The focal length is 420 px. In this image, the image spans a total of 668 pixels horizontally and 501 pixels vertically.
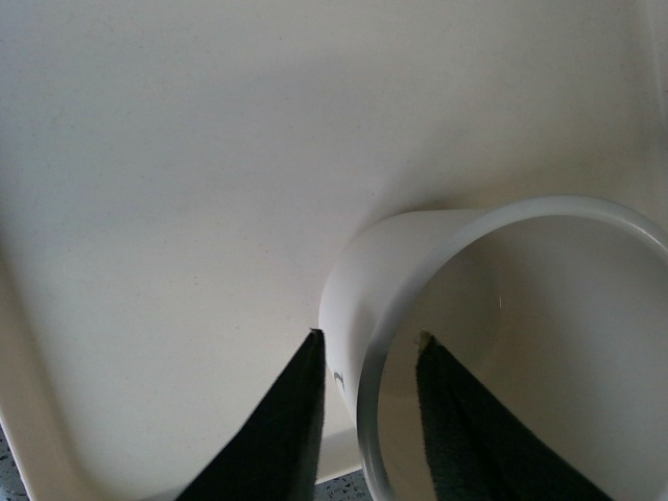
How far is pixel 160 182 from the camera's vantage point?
0.521 ft

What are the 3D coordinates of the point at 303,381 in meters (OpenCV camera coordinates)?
(-0.006, 0.024, 0.079)

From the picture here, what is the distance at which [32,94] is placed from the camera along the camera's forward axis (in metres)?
0.149

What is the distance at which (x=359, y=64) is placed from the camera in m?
0.168

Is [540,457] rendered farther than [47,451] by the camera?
No

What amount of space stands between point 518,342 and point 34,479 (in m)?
0.191

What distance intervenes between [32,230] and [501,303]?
0.622 ft

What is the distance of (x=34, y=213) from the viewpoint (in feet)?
0.501

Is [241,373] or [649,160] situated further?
[649,160]

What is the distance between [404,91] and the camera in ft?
0.563

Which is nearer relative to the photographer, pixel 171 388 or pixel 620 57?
pixel 171 388

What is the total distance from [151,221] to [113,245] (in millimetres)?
17

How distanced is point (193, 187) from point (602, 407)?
157 mm

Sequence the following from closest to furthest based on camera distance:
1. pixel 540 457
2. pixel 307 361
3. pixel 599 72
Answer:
pixel 540 457 < pixel 307 361 < pixel 599 72

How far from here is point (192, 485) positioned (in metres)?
0.057

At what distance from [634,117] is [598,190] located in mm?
38

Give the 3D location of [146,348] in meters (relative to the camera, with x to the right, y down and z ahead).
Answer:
(-0.073, 0.036, 0.163)

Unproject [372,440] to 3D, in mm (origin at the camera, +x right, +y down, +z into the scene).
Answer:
(8, 39, 88)

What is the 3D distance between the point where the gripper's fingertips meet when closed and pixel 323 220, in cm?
7.9

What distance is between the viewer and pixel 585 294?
5.15 inches

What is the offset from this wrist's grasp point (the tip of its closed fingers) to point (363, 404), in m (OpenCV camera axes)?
(-0.002, 0.010, -0.014)

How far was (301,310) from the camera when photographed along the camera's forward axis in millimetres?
172

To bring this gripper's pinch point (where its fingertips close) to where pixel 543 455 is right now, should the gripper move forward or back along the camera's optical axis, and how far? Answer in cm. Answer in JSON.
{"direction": "back", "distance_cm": 3.8}

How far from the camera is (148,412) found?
16.5cm

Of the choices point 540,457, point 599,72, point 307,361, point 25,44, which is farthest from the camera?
point 599,72

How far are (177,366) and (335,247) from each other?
0.079 meters

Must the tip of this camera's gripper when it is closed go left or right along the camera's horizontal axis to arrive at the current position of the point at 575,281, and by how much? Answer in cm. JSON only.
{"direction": "right", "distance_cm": 6.9}
